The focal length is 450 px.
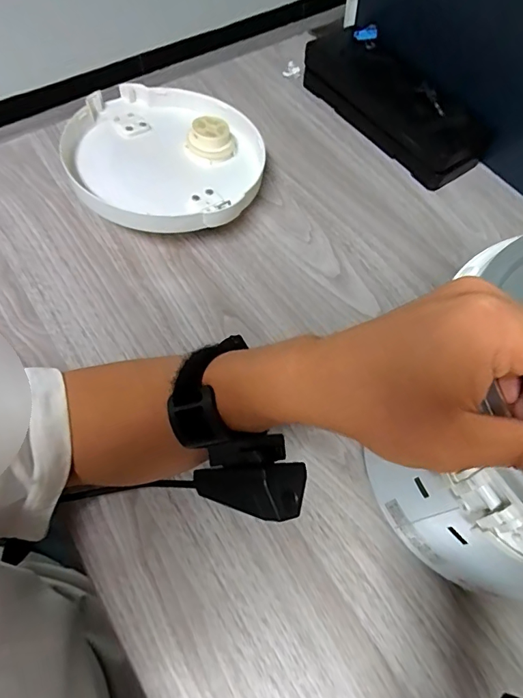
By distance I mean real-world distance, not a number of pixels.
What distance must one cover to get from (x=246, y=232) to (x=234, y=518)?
29.4 centimetres

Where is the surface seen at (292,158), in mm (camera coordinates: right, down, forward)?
(38, -233, 551)

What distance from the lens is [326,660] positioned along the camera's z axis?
12.54 inches

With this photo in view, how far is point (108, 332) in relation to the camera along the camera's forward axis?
1.427 ft

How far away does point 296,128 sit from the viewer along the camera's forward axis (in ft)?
1.917

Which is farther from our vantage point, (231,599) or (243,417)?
(231,599)

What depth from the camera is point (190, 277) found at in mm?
464

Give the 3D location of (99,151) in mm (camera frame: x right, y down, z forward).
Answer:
(-179, -218, 496)

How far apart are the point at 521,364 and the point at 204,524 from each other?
0.900 ft

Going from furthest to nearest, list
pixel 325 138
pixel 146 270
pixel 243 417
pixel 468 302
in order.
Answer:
pixel 325 138 > pixel 146 270 > pixel 243 417 > pixel 468 302

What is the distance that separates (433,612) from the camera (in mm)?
335

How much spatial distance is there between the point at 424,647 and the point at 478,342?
0.904 feet

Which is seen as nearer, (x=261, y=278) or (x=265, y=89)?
(x=261, y=278)

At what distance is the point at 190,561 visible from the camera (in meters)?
0.342

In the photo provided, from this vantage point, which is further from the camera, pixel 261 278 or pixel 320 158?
pixel 320 158

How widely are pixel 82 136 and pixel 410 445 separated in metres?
0.483

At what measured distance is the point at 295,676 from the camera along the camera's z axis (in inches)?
12.36

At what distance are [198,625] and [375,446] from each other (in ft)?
0.759

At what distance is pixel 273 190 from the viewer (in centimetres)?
52.0

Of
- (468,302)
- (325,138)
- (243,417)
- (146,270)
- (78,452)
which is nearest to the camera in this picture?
(468,302)

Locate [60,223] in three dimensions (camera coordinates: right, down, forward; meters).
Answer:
(-0.217, -0.135, 0.486)

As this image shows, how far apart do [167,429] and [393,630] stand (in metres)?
0.228

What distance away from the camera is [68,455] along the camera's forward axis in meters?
0.287
